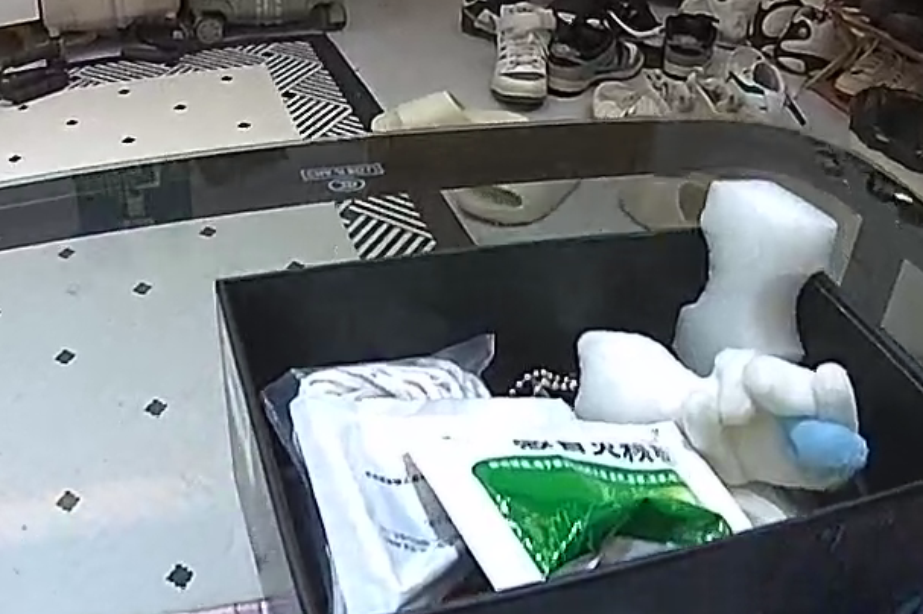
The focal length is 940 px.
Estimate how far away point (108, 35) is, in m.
1.725
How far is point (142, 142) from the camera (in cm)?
142.7
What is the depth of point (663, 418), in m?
0.255
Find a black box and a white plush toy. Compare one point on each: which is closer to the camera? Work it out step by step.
Black box: at (820, 587), depth ≈ 20.1 cm
White plush toy: at (753, 415), depth ≈ 23.3 cm
Compare the depths: 20.1 < 23.3
Closer: black box
